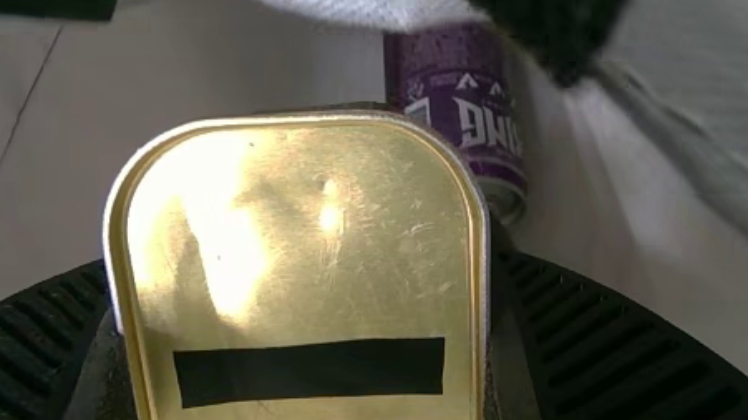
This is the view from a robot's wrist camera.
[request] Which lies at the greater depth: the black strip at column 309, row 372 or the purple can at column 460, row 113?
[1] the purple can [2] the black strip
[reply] [1] the purple can
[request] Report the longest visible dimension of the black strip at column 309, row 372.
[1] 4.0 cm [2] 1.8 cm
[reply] [1] 4.0 cm
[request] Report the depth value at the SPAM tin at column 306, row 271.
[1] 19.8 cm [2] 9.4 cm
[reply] [2] 9.4 cm
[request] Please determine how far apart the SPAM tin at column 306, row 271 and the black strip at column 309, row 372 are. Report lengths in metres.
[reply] 0.015 m
